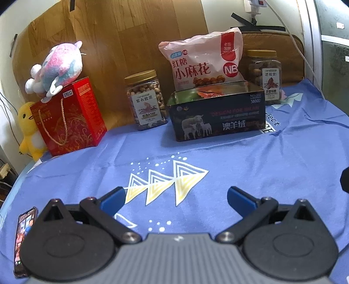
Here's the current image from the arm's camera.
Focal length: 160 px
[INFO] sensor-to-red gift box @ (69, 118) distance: 359 mm.
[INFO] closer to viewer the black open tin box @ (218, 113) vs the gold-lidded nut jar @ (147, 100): The black open tin box.
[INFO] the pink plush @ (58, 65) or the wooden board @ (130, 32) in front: The pink plush.
